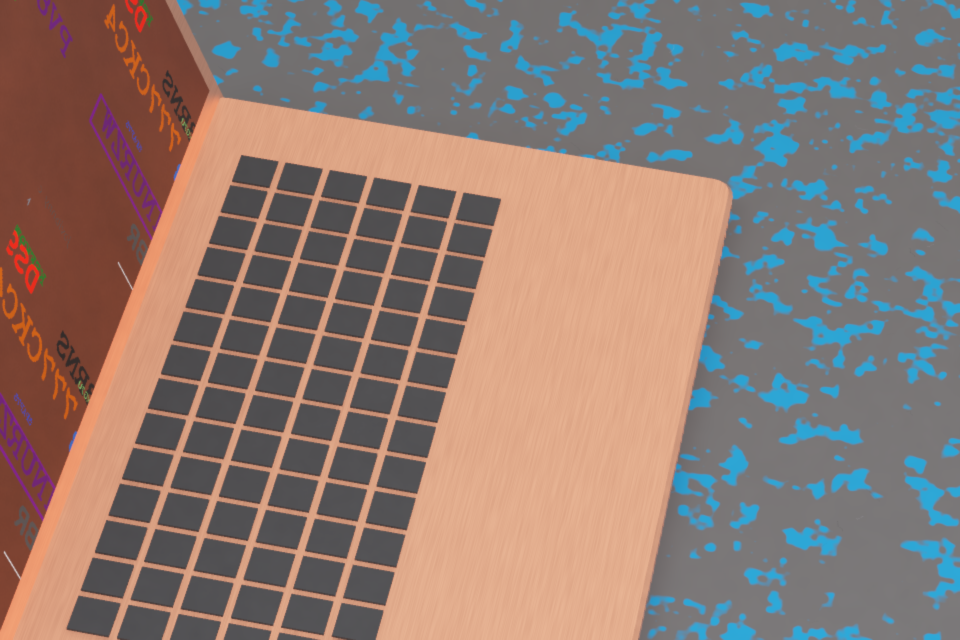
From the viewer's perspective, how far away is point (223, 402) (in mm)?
1333

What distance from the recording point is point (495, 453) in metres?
1.322

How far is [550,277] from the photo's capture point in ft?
4.566

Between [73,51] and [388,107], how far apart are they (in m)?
0.185

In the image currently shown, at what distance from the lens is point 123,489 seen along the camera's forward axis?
129.9 cm

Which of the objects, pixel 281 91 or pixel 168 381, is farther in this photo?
pixel 281 91

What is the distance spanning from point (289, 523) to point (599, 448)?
126 millimetres

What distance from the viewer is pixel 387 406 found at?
133.6 centimetres

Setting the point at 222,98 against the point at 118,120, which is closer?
the point at 118,120

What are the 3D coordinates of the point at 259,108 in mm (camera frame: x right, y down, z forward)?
(-94, -90, 1456)

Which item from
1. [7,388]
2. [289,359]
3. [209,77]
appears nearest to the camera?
[7,388]

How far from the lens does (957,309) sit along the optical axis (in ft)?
4.613

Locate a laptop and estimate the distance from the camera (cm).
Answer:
[322, 359], 135.2 cm

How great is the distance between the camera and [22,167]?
1289 mm

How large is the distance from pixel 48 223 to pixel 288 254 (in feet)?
0.408

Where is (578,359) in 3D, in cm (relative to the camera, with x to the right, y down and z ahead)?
(3.9, 1.6, 136.0)

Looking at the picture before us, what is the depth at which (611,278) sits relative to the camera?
139.3 cm

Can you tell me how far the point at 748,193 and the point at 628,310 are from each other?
0.101m
